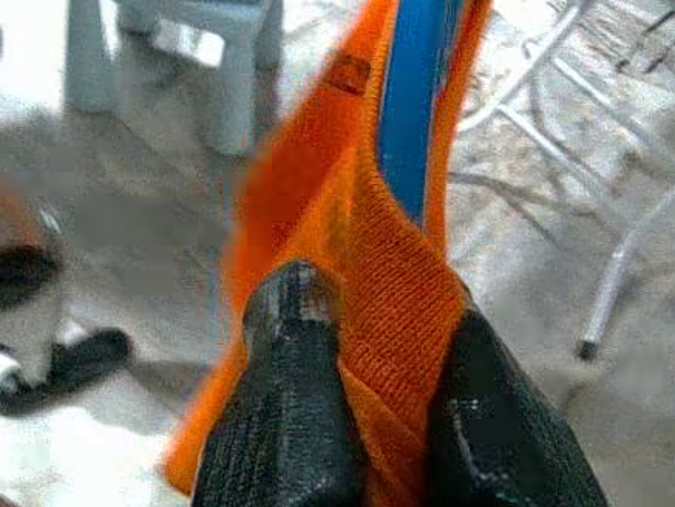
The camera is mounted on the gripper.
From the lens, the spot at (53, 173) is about 1.018 metres away.
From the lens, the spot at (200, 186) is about 1.075 metres away.
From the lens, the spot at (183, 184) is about 1.068 metres away.
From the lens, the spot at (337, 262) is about 0.074 metres away.
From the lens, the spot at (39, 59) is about 1.130 metres away.
